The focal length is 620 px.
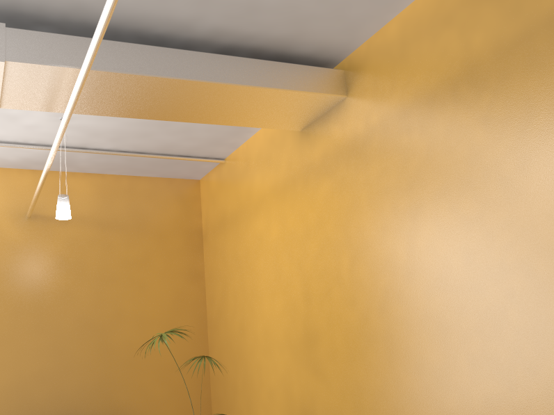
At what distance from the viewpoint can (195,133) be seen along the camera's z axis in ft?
26.7

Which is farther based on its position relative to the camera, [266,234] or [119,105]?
[266,234]

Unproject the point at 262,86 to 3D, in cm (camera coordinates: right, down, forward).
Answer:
(-15, -115, 592)

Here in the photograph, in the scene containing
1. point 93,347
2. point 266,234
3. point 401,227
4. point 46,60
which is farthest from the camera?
point 93,347

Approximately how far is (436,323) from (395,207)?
111cm

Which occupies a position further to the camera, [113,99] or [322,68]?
[322,68]

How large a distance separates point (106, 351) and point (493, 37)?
6752mm

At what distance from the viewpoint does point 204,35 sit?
18.8 feet

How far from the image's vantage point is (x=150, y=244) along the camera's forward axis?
9569 millimetres

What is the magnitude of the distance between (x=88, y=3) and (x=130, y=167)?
173 inches

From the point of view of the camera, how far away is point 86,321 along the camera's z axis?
8846mm

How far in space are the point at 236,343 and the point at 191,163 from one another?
2.79 m

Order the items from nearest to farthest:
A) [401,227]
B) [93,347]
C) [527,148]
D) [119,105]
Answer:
[527,148], [401,227], [119,105], [93,347]

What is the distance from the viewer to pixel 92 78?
5342 mm

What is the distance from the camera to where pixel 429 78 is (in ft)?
17.3

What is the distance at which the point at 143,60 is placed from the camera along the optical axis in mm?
5425

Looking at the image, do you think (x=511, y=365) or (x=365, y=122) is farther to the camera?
(x=365, y=122)

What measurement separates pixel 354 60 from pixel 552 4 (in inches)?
90.9

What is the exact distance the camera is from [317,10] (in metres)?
5.49

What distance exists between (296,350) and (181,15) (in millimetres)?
3864

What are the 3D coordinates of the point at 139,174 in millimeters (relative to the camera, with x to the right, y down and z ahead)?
(-2176, -518, 9698)

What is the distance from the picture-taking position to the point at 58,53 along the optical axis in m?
5.09

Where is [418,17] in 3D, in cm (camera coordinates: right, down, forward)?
(121, -163, 543)
